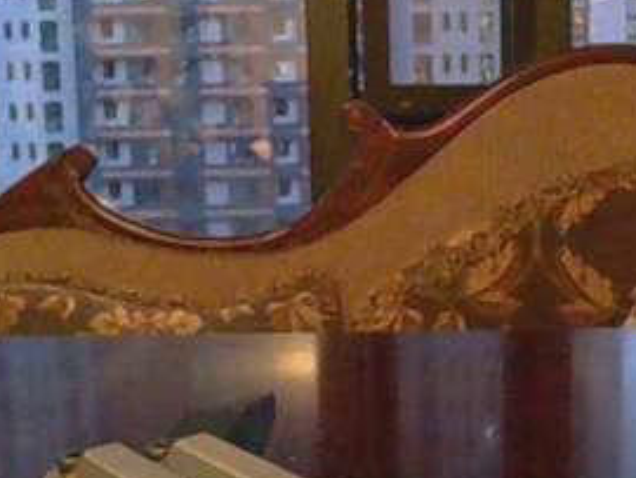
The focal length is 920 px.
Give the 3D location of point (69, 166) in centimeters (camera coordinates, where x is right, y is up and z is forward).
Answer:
(-44.2, 13.5, 174.6)

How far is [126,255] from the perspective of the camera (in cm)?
170.4

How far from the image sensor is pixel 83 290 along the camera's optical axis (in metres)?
1.584

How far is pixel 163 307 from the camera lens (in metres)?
1.582

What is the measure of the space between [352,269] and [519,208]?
344mm

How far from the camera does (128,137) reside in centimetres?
241.4

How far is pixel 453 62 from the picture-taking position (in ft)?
7.432

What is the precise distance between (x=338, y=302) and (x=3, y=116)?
124.3 centimetres

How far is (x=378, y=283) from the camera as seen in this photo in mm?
1614

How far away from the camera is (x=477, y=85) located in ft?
7.396

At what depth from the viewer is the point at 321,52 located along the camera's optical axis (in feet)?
7.633

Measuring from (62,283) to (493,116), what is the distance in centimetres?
78.4

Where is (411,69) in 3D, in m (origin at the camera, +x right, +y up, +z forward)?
(0.234, 0.422, 2.260)

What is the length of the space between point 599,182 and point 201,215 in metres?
1.266

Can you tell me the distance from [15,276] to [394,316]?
24.86 inches

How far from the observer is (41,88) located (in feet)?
7.924

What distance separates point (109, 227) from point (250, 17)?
0.834 m

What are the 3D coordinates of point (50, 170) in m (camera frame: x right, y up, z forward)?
(-0.476, 0.127, 1.750)
